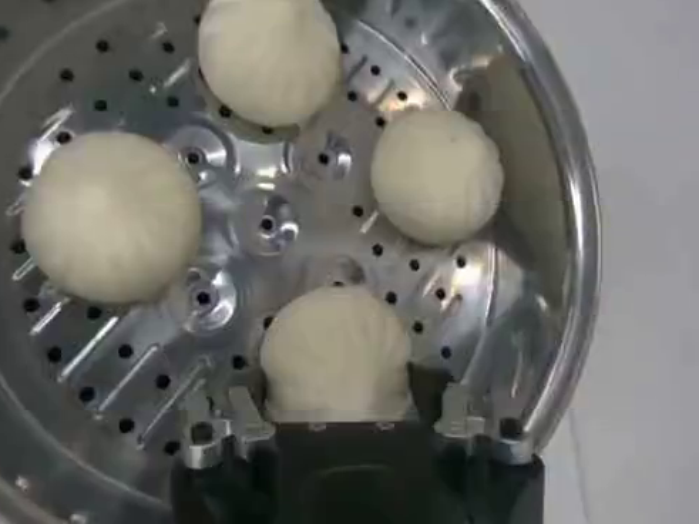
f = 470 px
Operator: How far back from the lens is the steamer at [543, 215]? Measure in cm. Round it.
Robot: 25
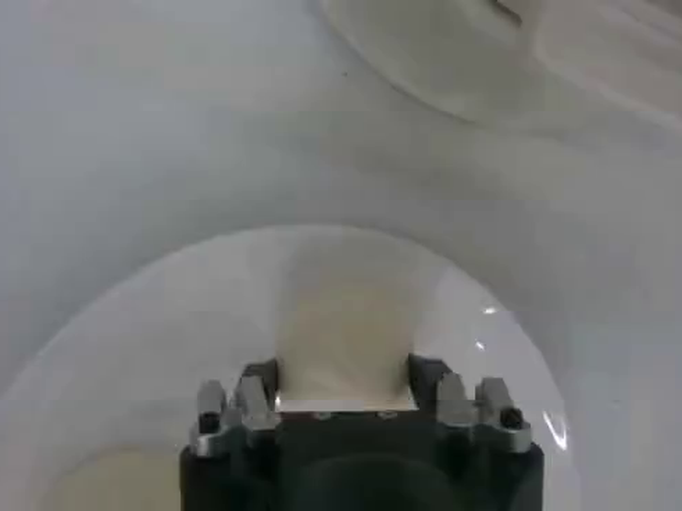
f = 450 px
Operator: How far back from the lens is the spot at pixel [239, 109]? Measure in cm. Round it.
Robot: 23
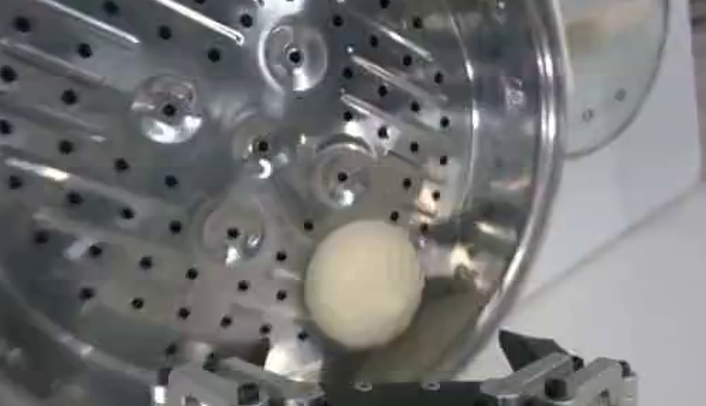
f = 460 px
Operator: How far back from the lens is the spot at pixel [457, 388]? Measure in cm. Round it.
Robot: 13
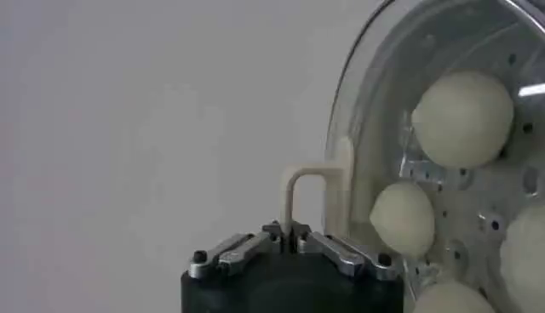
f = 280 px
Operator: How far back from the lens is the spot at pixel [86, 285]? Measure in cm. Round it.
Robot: 54
